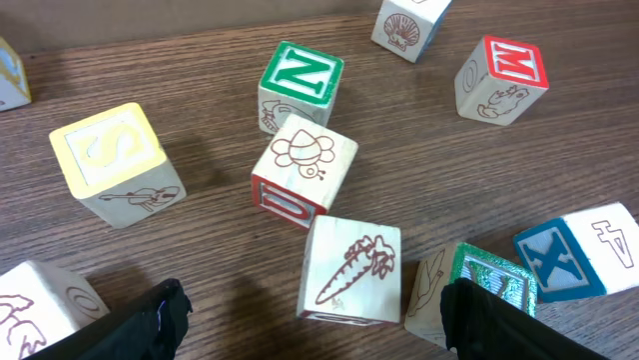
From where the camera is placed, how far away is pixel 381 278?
0.340 ft

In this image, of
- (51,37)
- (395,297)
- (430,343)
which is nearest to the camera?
(395,297)

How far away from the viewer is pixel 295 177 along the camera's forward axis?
0.380ft

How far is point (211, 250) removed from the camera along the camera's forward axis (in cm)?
13.0

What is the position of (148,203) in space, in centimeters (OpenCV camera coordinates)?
(-6.7, 0.9, 12.5)

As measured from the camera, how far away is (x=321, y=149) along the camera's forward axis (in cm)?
12.2

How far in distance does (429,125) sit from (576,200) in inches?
3.31

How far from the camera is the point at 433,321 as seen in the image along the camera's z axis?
0.108 m

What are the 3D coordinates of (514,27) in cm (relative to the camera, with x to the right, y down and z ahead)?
(13.7, -10.8, 22.6)

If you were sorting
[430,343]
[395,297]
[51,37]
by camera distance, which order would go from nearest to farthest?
[395,297] → [430,343] → [51,37]

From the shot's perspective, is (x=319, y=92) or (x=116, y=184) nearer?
(x=116, y=184)

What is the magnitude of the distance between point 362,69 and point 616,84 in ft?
0.569

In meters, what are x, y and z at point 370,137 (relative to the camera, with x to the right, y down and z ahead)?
(0.026, -0.022, 0.166)

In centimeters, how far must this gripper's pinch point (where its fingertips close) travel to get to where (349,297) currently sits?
1.1

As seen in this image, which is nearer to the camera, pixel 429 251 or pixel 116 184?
pixel 116 184

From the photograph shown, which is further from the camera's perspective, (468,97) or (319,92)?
(468,97)

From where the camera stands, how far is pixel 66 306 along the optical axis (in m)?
0.091

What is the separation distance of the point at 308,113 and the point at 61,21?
0.133 m

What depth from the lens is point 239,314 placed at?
121mm

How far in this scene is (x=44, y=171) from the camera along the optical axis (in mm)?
135

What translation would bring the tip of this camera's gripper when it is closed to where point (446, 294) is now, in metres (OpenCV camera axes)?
(0.039, 0.001, 0.003)

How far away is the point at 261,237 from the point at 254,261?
0.010m

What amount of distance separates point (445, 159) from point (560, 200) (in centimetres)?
6.3

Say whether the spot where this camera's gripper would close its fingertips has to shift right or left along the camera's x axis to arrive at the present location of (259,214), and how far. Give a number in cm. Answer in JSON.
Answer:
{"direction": "left", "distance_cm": 2.6}

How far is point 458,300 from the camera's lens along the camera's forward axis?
0.090 meters

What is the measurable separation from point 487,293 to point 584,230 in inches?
2.83

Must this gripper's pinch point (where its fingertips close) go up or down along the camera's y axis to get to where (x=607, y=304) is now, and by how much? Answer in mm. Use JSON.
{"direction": "down", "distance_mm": 21}
